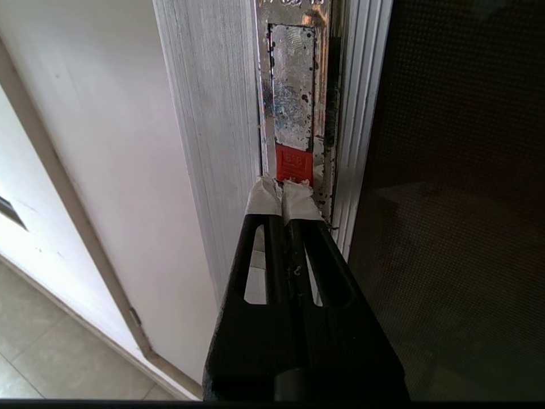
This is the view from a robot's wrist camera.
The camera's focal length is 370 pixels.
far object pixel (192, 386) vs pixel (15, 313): Pixel (15, 313)
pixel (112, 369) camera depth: 1.44 m
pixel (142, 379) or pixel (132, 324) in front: Pixel (132, 324)
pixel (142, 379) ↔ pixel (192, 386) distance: 0.32 m
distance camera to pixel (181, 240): 0.62 m
